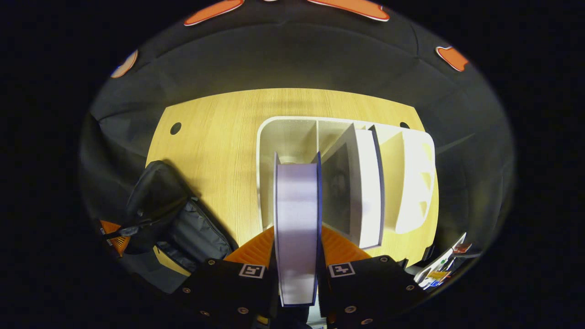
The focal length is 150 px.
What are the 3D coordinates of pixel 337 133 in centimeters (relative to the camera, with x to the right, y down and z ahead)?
(7.7, -6.9, 24.3)

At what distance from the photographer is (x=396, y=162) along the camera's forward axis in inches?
9.20

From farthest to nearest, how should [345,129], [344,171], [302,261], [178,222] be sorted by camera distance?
1. [178,222]
2. [345,129]
3. [344,171]
4. [302,261]

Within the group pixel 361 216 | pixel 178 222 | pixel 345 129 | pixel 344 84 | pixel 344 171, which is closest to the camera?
pixel 361 216

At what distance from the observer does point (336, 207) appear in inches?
7.96

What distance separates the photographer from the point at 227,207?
0.347 meters

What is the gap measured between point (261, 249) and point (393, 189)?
0.859 feet

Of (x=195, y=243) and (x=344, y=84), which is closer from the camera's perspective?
(x=195, y=243)

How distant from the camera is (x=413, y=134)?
0.677 feet

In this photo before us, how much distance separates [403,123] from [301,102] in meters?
0.405

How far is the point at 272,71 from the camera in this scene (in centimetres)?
33.5

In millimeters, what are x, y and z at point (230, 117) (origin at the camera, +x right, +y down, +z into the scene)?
(-201, -185, 413)

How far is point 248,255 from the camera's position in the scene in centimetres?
8.5

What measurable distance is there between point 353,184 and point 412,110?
63.4 centimetres

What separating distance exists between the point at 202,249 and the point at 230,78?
0.587 metres

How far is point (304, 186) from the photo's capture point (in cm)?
11.1

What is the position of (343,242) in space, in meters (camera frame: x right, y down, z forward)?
(0.041, 0.068, 0.102)

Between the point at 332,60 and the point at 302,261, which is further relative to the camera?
the point at 332,60

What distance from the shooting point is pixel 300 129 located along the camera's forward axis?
0.231 metres

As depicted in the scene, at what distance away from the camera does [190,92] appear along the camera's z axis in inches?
14.48

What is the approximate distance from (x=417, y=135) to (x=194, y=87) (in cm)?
64.8

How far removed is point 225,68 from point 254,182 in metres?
0.377

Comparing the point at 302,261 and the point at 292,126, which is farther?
the point at 292,126
